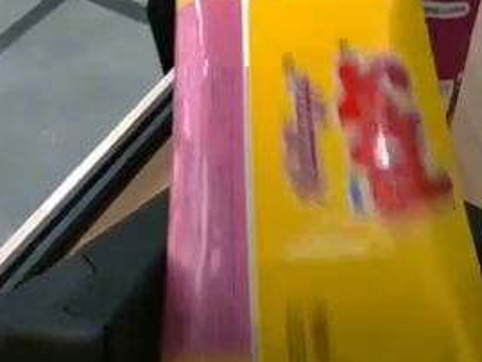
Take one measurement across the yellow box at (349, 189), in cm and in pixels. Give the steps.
Real size ≈ 4.0 cm
Edge pixels: (176, 189), (459, 189)
Apparent size = 459 - 176 = 283 px
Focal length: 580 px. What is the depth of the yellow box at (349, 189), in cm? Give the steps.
Distance from the camera = focal length · real size / apparent size = 580 · 4.0 / 283 = 8.2 cm
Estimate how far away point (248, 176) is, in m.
0.081
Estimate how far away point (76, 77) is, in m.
1.731
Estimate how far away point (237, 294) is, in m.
0.074
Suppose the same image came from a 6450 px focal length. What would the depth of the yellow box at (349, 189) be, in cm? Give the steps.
Distance from the camera = focal length · real size / apparent size = 6450 · 4.0 / 283 = 91.2 cm
